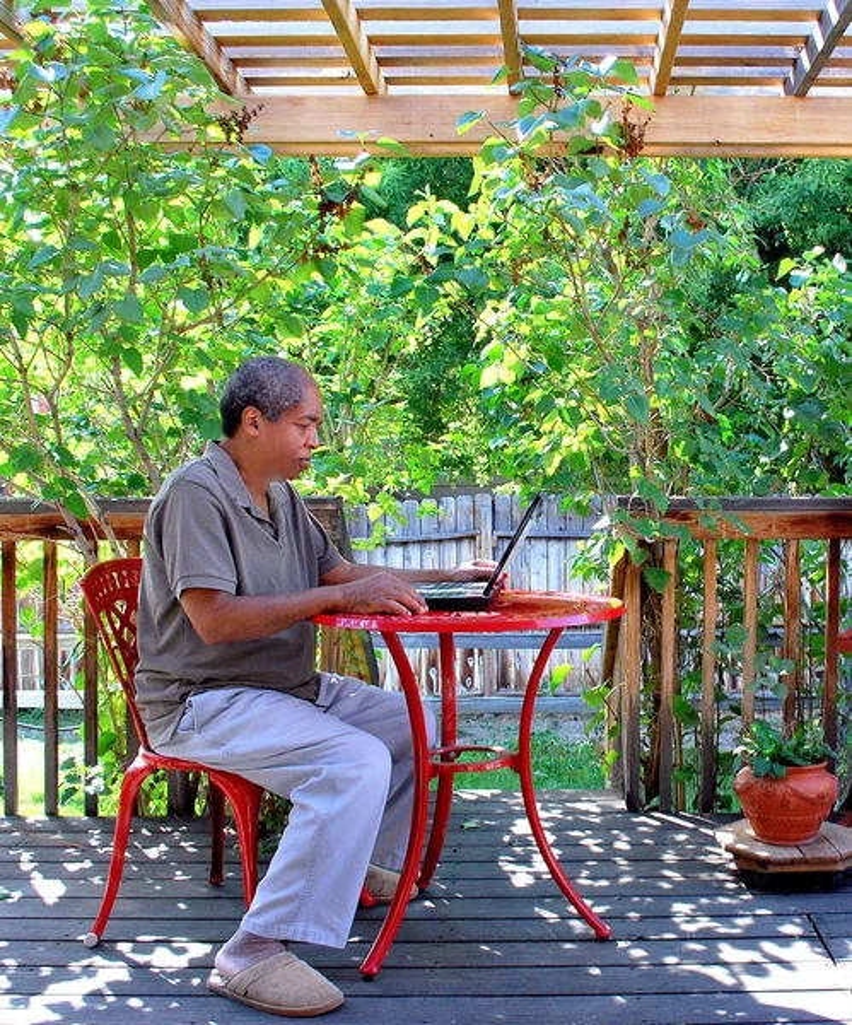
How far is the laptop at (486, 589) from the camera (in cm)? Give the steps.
Edge pixels: (421, 593), (543, 494)
Real span ≈ 35.7 cm
Span in pixels = sqrt((543 - 421)^2 + (593 - 494)^2) = 157 px
Focal length ≈ 1240 px
Distance from the camera = focal length * real span / span in pixels = 1240 * 35.7 / 157 = 282.0 cm
